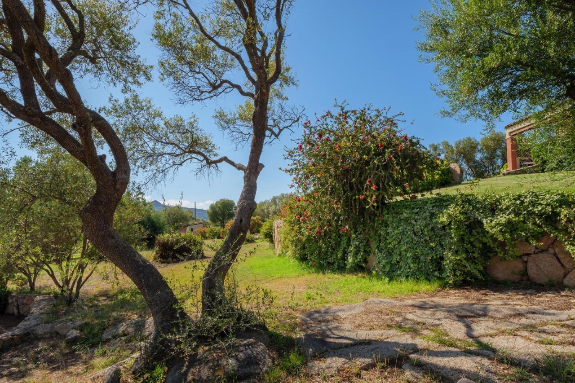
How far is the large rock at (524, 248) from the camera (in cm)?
531.6
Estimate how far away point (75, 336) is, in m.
5.242
